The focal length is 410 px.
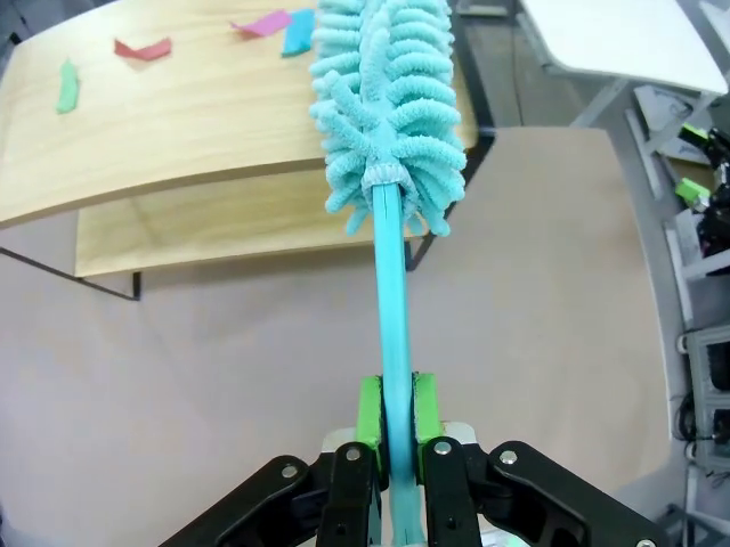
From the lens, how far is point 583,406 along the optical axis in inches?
21.38

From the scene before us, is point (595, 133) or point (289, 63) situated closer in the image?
point (289, 63)

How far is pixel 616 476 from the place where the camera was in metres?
0.52

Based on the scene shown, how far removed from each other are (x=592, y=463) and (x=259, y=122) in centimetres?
62.7

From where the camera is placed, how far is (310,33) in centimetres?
24.0

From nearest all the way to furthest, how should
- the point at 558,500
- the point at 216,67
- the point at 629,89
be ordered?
the point at 558,500 → the point at 216,67 → the point at 629,89

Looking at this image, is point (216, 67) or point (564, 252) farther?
point (564, 252)

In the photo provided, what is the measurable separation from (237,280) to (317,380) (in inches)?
6.90

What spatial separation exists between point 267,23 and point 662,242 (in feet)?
6.83

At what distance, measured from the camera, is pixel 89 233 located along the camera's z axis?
395mm

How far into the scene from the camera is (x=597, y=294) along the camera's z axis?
0.58m

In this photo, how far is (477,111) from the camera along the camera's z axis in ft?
0.79

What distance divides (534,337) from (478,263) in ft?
0.44

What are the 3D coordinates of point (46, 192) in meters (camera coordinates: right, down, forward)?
(-0.221, -0.061, 0.218)

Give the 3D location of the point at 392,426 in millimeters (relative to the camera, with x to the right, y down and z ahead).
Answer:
(8, 47, 128)

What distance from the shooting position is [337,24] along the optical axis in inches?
5.49

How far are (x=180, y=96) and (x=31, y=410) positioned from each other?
61.1cm

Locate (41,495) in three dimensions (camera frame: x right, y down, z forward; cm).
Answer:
(-55.2, 36.4, 46.9)

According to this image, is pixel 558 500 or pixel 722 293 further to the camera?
pixel 722 293

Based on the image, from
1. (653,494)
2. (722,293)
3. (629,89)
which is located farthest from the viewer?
(629,89)

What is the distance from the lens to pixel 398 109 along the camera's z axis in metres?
0.13

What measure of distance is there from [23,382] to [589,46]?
4.078 ft

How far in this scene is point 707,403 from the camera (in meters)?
1.33
